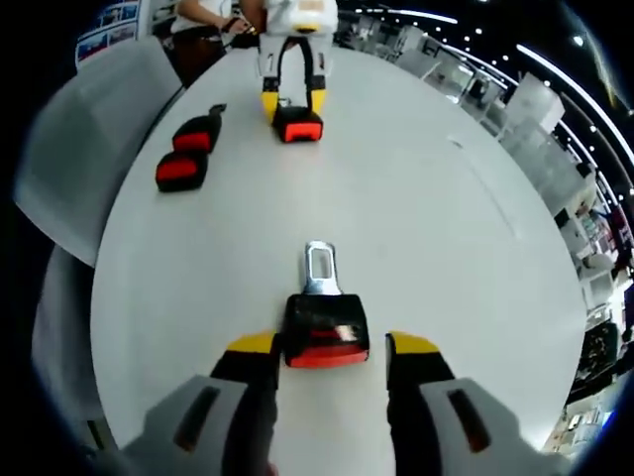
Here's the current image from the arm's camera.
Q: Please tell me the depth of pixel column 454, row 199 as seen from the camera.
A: around 0.25 metres
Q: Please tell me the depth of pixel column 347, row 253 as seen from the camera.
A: around 0.17 metres
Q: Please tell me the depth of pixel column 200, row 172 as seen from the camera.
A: around 0.16 metres
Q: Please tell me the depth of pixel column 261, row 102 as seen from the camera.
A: around 0.29 metres
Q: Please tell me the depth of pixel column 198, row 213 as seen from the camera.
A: around 0.16 metres
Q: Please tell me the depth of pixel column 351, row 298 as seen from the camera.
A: around 0.13 metres
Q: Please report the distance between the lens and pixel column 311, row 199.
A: around 0.19 metres
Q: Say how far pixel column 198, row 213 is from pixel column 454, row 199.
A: around 0.31 metres
